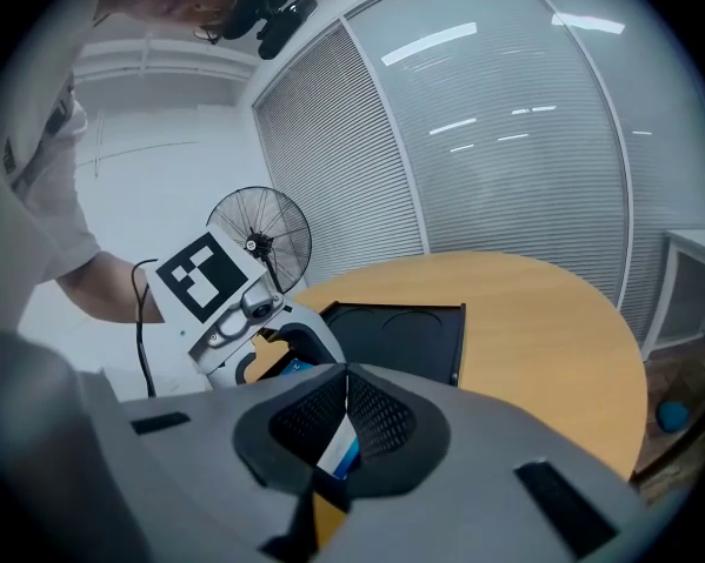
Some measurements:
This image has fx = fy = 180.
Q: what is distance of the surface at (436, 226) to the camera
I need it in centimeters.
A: 83.5 cm
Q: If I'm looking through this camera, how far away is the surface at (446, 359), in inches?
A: 6.7 in
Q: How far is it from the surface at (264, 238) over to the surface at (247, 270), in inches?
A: 44.5 in
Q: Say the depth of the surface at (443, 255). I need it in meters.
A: 0.715 m
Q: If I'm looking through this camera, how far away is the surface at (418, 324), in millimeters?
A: 237 mm
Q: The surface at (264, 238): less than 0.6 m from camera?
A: No
